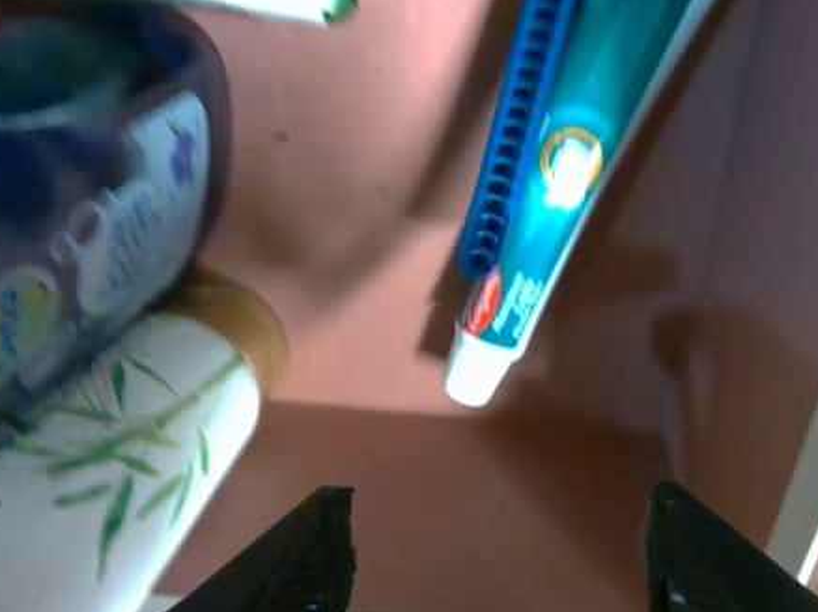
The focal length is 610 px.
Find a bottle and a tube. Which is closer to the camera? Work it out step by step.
Bottle: at (28, 551), depth ≈ 10.7 cm
Tube: at (648, 0), depth ≈ 12.7 cm
Compare the depths: 10.7 < 12.7
Closer: bottle
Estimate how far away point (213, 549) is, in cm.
15.6
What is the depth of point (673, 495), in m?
0.080
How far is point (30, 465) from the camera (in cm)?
11.9
